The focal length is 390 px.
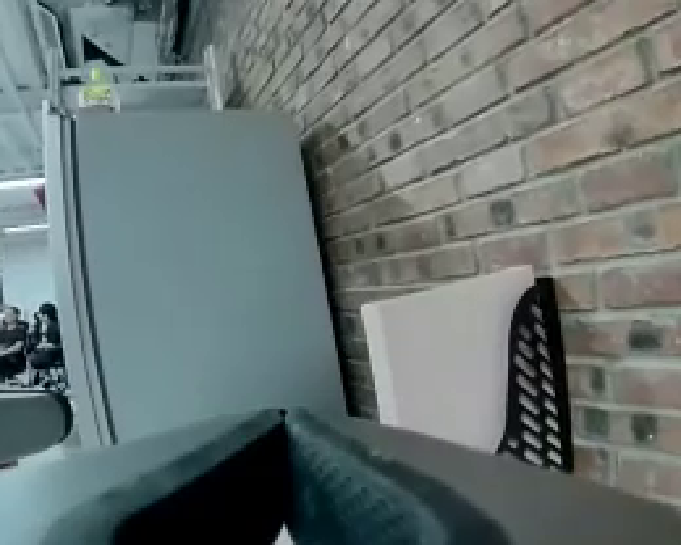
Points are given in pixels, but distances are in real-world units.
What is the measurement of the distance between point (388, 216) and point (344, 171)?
17.2 centimetres

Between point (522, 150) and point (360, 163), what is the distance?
1.224 feet

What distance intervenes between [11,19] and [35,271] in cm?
276.5

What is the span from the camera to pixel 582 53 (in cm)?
39.2

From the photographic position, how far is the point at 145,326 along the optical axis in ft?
2.223

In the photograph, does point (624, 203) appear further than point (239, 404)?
No

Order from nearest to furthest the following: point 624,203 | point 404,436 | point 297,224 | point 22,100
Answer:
1. point 404,436
2. point 624,203
3. point 297,224
4. point 22,100

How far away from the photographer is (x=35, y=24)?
5.543ft

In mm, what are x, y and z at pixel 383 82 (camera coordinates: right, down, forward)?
(88, -352, 689)

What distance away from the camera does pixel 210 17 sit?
1.472m

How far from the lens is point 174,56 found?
1969mm

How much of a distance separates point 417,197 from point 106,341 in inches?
24.22

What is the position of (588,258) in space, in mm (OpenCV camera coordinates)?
(303, -11, 455)

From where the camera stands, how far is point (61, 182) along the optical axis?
0.596 meters

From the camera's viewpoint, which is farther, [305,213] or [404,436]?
[305,213]

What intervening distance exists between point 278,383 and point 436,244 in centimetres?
42.4

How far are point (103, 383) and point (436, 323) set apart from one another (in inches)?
22.85

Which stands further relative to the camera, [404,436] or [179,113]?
[179,113]

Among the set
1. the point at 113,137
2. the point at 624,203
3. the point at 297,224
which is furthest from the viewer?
the point at 297,224

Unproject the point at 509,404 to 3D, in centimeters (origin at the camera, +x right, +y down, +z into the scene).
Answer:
(19.9, 15.7, 45.3)

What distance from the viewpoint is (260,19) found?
106.4 cm

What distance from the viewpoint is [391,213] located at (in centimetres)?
75.3

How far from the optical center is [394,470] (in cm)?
7.8
